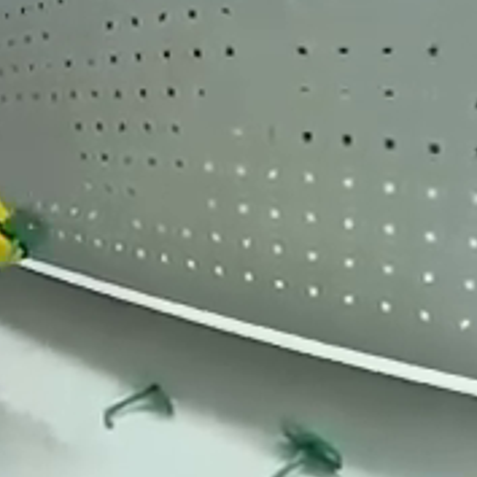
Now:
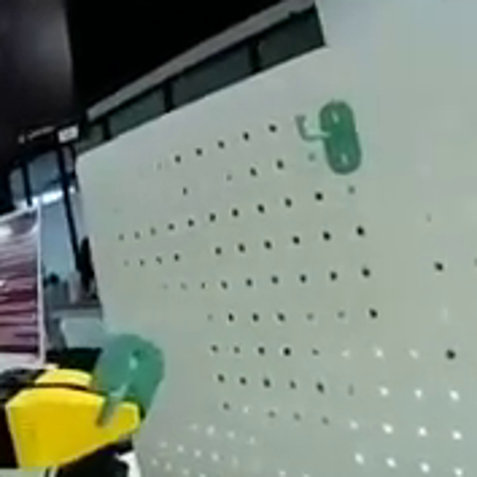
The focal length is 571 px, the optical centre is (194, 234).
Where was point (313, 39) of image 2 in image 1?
out of view
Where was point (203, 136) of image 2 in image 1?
out of view
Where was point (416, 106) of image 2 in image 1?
out of view
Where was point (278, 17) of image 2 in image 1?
out of view
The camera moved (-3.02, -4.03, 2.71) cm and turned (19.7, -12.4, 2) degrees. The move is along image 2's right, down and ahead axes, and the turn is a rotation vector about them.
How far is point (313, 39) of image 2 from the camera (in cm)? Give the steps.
Same point in image 1: out of view, so can't triangulate
Estimated depth ≈ 350.5 cm
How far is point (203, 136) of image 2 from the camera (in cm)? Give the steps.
Same point in image 1: out of view, so can't triangulate
Estimated depth ≈ 43.1 cm
